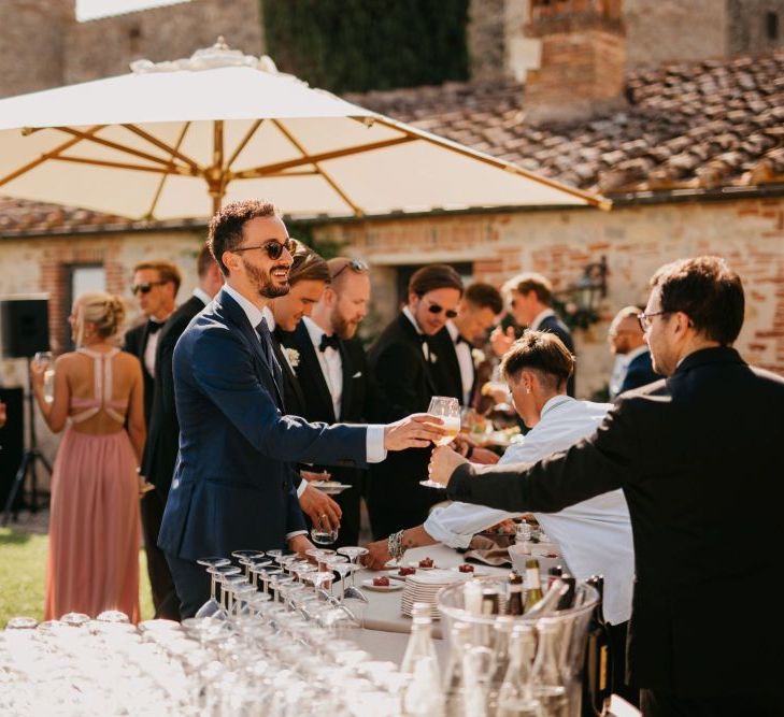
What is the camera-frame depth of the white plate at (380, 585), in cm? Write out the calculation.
Edges: (362, 583), (403, 585)
True size across the view ≈ 13.0 cm
Size in pixels = √((403 - 362)² + (585 - 583)²) = 41 px
Focal length ≈ 1120 px
Depth = focal length × true size / size in pixels = 1120 × 13.0 / 41 = 355.1 cm
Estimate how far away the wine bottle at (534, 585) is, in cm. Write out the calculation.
Edges: (531, 557), (533, 606)
True size across the view ≈ 10.5 cm
Size in pixels = √((533 - 531)² + (606 - 557)²) = 49 px
Depth = focal length × true size / size in pixels = 1120 × 10.5 / 49 = 240.0 cm
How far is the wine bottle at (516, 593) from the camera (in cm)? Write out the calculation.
Edges: (515, 572), (515, 615)
True size across the view ≈ 9.0 cm
Size in pixels = 615 - 572 = 43 px
Depth = focal length × true size / size in pixels = 1120 × 9.0 / 43 = 234.4 cm
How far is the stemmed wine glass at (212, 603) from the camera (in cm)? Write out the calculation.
Edges: (217, 558), (212, 615)
True size across the view ≈ 14.2 cm
Size in pixels = √((217 - 212)² + (615 - 558)²) = 57 px
Depth = focal length × true size / size in pixels = 1120 × 14.2 / 57 = 279.0 cm
